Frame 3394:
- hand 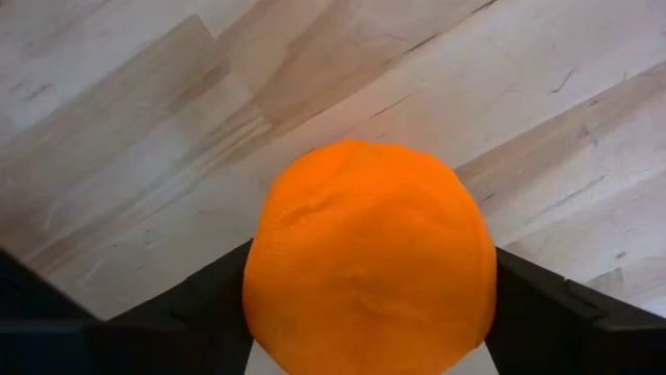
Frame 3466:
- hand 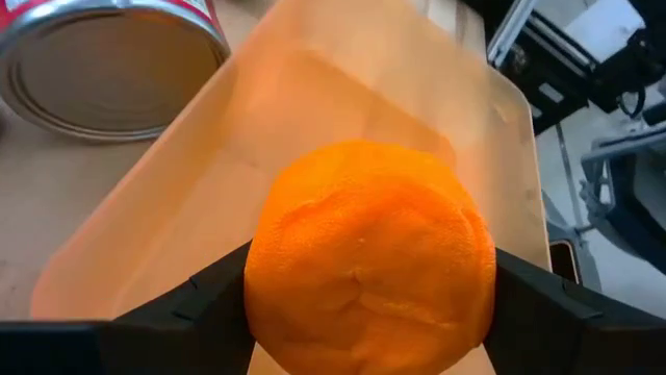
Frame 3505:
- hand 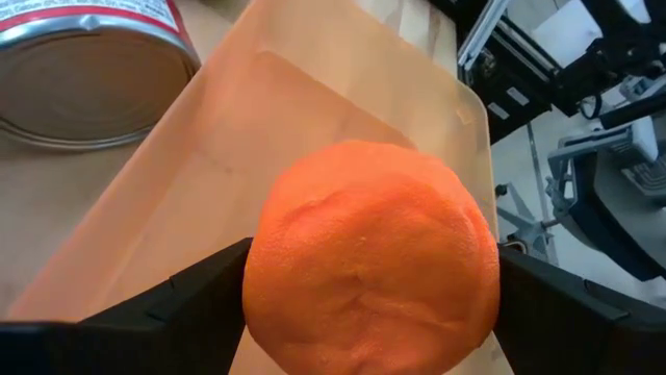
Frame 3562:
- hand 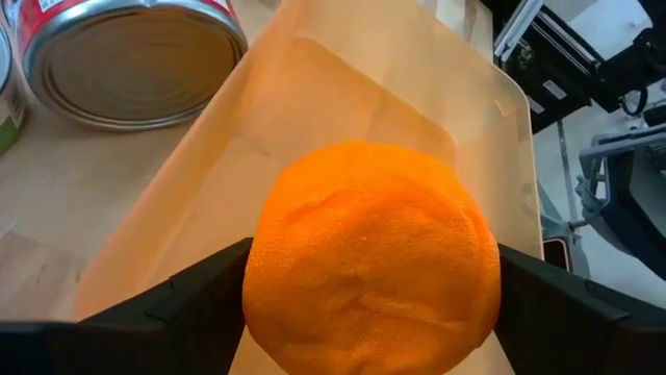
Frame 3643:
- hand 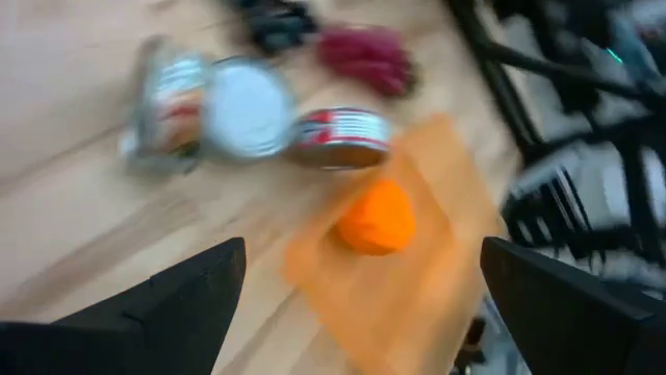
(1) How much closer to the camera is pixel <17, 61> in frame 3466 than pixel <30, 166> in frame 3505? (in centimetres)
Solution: 4.3 centimeters
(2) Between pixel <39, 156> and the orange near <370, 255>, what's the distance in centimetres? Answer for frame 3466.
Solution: 15.7 centimeters
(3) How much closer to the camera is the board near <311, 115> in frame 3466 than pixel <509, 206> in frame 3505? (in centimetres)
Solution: 143.0 centimeters
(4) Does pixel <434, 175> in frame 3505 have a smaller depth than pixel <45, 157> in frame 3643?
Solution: Yes
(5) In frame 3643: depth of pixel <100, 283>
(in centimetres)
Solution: 21.7 centimeters
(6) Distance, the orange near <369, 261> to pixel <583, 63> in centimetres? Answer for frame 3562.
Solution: 63.4 centimeters
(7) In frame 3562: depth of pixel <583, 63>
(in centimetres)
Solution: 53.0 centimeters
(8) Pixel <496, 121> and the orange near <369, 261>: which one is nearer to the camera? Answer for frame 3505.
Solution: The orange near <369, 261>
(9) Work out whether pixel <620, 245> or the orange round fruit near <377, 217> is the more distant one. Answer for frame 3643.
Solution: Pixel <620, 245>
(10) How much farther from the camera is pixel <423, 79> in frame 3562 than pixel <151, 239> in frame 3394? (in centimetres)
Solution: 14.6 centimeters
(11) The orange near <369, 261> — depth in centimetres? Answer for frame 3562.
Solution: 7.7 centimeters
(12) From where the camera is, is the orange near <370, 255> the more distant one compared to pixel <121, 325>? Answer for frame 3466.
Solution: Yes
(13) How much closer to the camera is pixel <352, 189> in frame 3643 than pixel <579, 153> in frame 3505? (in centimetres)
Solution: 103.4 centimeters
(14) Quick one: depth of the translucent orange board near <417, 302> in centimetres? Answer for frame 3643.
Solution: 39.5 centimeters
